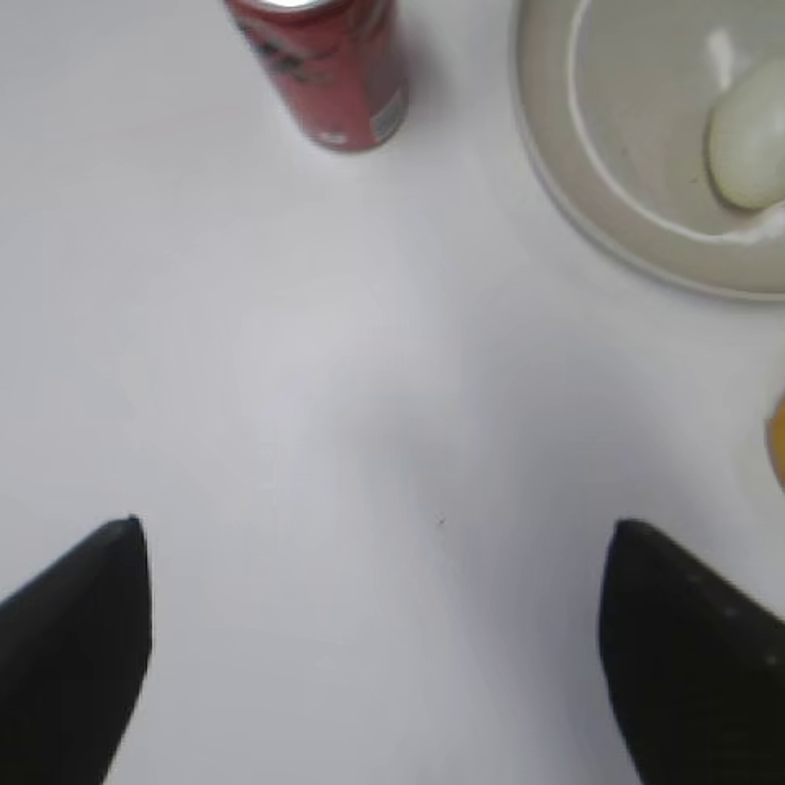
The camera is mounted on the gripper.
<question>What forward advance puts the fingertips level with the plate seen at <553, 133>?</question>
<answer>roughly 10.0 inches</answer>
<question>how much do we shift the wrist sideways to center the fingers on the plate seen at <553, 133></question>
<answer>3.0 inches to the right</answer>
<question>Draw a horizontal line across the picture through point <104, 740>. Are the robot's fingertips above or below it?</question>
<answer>above</answer>
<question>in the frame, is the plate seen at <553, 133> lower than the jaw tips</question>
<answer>no</answer>
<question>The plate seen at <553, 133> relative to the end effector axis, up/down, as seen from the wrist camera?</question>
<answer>1.9 inches up</answer>
